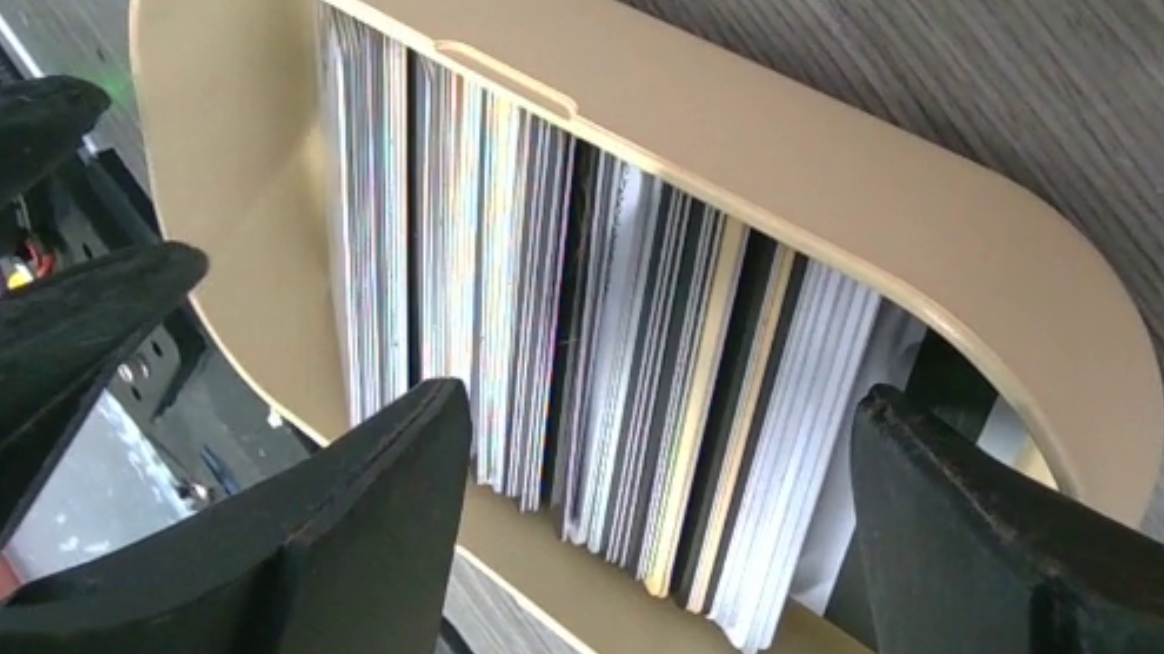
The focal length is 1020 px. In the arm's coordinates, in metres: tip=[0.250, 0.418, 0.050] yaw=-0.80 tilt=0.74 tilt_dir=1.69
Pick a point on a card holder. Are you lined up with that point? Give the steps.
Card holder: at (821, 175)
Going straight down, the gripper lands at: (670, 391)
Offset right in the image ~ 0.023 m
Offset up in the image ~ 0.039 m
Image right, in the arm's axes = (cos(yaw), sin(yaw)) = (cos(-0.80), sin(-0.80)) = (0.697, -0.717)
Image up, in the arm's axes = (-sin(yaw), cos(yaw)) = (0.717, 0.697)
Move = offset right * image right + offset up * image up = 0.023 * (0.697, -0.717) + 0.039 * (0.717, 0.697) = (0.044, 0.011) m
Goal = tip + move = (0.250, 0.418) + (0.044, 0.011) = (0.294, 0.429) m
Distance to move = sqrt(0.044**2 + 0.011**2) = 0.045 m
Lined up (within 0.02 m)? 0.045 >= 0.02, so no
